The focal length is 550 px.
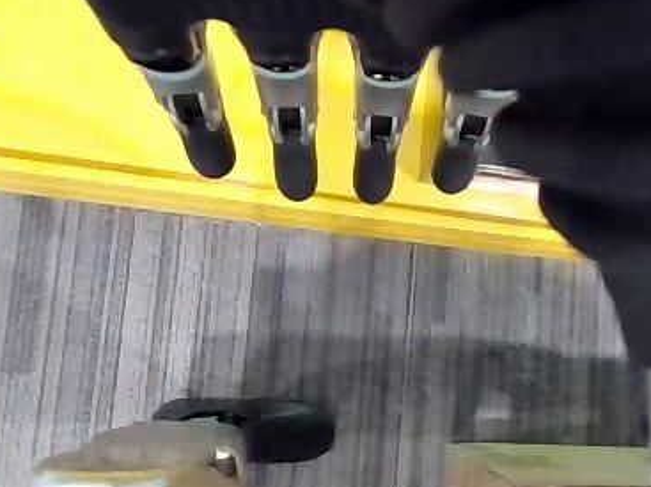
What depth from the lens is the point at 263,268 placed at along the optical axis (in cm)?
61.9

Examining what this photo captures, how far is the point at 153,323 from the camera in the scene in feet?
1.974

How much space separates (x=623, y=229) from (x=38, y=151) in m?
0.405

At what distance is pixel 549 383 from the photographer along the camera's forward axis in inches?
24.52

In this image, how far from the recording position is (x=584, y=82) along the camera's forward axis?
61 millimetres

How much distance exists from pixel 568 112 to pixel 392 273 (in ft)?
1.852

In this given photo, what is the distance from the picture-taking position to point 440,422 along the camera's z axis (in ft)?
1.996

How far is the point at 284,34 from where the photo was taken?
95 millimetres

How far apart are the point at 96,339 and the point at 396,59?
0.549 m

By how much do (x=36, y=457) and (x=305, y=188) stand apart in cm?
53.0

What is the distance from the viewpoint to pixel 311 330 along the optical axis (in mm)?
613

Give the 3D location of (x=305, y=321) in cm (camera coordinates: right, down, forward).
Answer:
(-2.1, 8.8, 61.4)

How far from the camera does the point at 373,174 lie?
0.646 ft

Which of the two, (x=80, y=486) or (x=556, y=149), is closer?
(x=556, y=149)

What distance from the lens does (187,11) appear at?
9.1 centimetres

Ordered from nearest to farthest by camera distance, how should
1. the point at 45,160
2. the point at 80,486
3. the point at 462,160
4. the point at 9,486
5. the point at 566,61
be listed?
1. the point at 566,61
2. the point at 462,160
3. the point at 80,486
4. the point at 45,160
5. the point at 9,486

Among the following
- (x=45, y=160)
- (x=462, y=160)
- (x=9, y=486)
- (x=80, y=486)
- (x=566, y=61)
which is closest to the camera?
(x=566, y=61)

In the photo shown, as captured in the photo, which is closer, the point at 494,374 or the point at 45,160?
the point at 45,160

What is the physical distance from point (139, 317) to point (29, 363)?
11.8 cm

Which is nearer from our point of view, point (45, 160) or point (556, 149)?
point (556, 149)

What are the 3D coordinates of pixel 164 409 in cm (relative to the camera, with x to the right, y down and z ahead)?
(-17.1, 17.9, 58.5)

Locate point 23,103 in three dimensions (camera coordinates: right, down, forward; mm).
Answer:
(-201, -92, 399)

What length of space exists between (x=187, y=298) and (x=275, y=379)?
0.431ft
